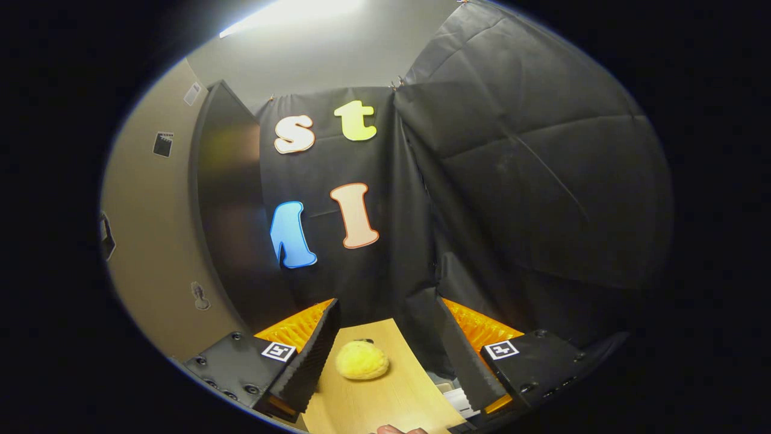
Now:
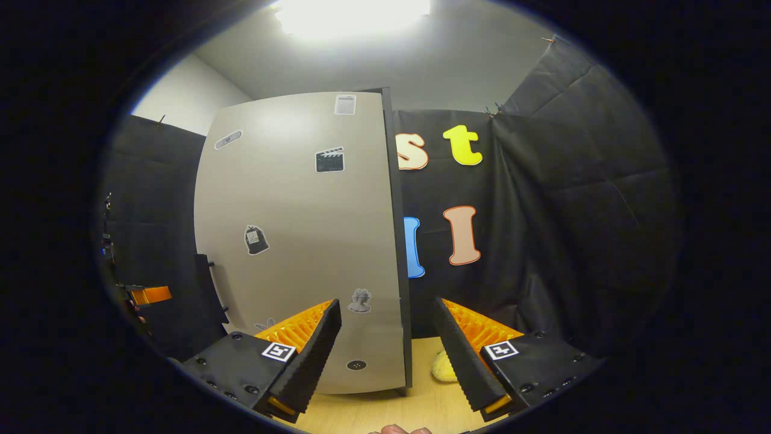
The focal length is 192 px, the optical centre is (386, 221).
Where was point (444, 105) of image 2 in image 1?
[343, 84]
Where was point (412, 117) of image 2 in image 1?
[303, 99]
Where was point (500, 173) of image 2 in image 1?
[399, 145]
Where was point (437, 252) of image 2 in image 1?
[328, 236]
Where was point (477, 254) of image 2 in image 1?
[374, 235]
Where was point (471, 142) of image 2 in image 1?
[365, 116]
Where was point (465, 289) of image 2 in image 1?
[370, 274]
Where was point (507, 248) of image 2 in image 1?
[410, 225]
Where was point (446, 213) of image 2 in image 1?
[332, 193]
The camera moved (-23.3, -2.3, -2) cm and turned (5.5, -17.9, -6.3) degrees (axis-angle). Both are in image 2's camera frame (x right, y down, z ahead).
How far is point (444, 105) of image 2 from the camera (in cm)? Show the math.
Same point in image 1: (343, 84)
Lens distortion: too large to triangulate
Depth ≈ 93.0 cm
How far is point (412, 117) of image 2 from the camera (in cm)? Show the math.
Same point in image 1: (303, 99)
Lens distortion: too large to triangulate
Depth ≈ 90.0 cm
